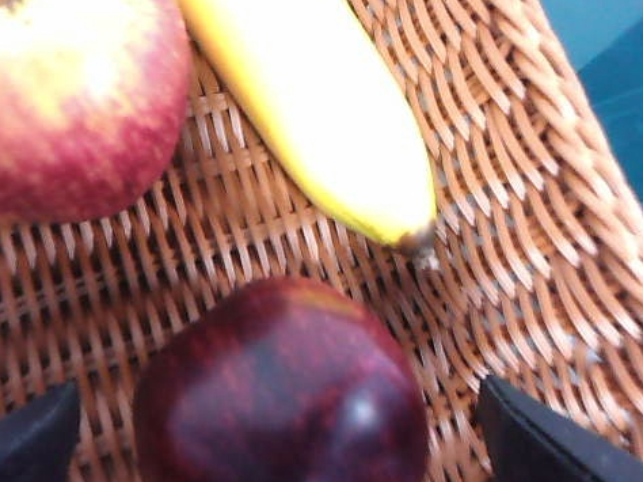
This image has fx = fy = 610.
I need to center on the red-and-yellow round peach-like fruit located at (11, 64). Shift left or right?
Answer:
Left.
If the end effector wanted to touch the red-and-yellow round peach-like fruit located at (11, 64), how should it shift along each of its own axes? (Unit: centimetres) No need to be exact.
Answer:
Left: 5 centimetres, up: 6 centimetres, forward: 1 centimetre.
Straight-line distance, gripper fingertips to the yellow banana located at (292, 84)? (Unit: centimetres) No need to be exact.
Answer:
8 centimetres.
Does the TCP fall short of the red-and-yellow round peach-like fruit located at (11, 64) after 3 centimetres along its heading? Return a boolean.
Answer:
False
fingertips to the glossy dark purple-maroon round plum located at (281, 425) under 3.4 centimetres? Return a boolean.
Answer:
True
